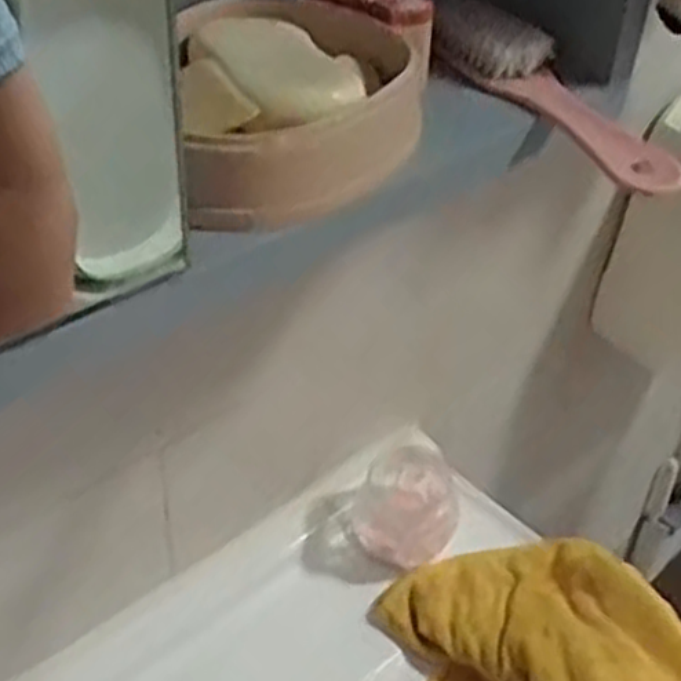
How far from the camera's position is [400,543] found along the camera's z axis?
65.6 cm

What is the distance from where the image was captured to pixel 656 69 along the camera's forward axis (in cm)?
71.0

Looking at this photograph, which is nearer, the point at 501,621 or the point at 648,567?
the point at 501,621

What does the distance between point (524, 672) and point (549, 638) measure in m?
0.02

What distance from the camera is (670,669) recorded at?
56.6 cm

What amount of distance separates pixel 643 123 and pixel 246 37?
17.45 inches

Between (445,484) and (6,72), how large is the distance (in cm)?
36.4

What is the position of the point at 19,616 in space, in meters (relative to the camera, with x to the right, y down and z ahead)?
(-0.177, 0.153, 0.582)

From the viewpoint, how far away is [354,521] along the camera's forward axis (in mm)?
664

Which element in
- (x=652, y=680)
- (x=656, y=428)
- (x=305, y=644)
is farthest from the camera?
(x=656, y=428)

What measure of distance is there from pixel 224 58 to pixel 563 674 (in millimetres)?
379

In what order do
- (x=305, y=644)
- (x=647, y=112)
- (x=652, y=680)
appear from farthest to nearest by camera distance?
(x=647, y=112) > (x=305, y=644) > (x=652, y=680)

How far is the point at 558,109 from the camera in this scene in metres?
0.42

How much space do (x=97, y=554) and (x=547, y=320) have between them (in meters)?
0.42

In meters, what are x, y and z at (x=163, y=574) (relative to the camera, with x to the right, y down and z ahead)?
(-0.103, 0.137, 0.610)

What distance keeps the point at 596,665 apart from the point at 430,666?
0.10 m

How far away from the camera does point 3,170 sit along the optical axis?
60.8cm

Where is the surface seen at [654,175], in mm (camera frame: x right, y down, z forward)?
(119, -63, 391)

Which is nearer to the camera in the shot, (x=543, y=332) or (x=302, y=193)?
(x=302, y=193)

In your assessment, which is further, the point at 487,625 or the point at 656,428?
the point at 656,428

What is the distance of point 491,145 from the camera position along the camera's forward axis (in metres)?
0.61

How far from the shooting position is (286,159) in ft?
1.12

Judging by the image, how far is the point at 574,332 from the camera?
0.85 m
